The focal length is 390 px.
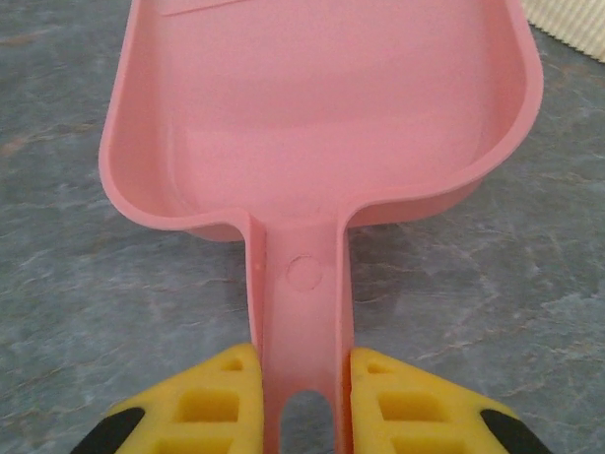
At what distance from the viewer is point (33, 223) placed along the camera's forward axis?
8.73 inches

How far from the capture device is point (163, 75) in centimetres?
16.0

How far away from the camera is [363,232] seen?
0.21 m

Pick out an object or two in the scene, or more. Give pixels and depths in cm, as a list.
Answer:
- pink dustpan [327,97]: 14.6 cm
- cream waste bin [578,19]: 23.7 cm

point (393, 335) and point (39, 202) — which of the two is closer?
point (393, 335)

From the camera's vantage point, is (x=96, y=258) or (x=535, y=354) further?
(x=96, y=258)

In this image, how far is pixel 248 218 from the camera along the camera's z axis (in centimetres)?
10.4

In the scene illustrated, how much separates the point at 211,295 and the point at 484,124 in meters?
0.15

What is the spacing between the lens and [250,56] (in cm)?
15.6

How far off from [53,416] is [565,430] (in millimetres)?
228

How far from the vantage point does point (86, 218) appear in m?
0.22

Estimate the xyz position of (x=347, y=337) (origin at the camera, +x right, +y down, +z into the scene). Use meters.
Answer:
(0.011, 0.026, 0.091)

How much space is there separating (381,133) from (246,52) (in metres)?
0.07

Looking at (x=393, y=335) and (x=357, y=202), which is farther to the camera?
(x=393, y=335)

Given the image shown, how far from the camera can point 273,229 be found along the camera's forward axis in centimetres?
10.9

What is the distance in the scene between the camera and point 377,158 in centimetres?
13.6

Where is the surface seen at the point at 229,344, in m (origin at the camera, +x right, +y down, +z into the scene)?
(-0.035, 0.057, 0.187)

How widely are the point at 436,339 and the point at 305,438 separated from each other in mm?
75
